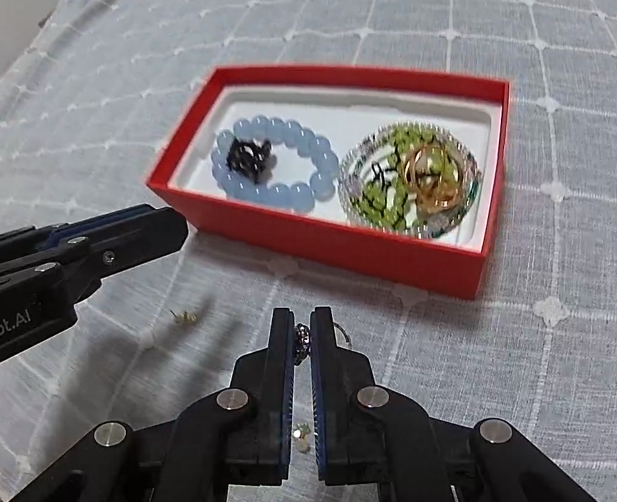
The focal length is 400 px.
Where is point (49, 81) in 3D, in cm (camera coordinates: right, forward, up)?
(-42.1, 49.8, 26.5)

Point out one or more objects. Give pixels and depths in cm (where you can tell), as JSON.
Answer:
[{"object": "grey quilted bed cover", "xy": [572, 40], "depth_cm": 23.0}, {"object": "open red cardboard box", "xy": [315, 234], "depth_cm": 17.9}, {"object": "blue bead bracelet", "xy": [276, 163]}, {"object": "beaded ring", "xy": [302, 339]}]

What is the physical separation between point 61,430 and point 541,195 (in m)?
0.335

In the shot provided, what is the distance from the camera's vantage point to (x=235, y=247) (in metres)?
0.240

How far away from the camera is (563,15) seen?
0.245 meters

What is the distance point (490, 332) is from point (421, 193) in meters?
0.074

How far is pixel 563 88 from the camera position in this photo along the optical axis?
0.706 feet

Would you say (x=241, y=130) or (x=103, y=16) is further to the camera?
(x=103, y=16)

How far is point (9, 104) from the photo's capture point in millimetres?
504

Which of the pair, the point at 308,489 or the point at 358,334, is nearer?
the point at 308,489

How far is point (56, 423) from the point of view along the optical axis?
21.6 cm

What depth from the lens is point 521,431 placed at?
0.144m

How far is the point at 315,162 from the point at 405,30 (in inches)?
7.02

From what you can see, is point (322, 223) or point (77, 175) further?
point (77, 175)

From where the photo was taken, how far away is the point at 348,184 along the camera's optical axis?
18.9cm

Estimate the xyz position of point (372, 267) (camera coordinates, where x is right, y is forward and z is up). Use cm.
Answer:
(3.1, 19.2, -0.8)

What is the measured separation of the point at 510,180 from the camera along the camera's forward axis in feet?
0.659

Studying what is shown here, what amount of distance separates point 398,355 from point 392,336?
0.033 feet
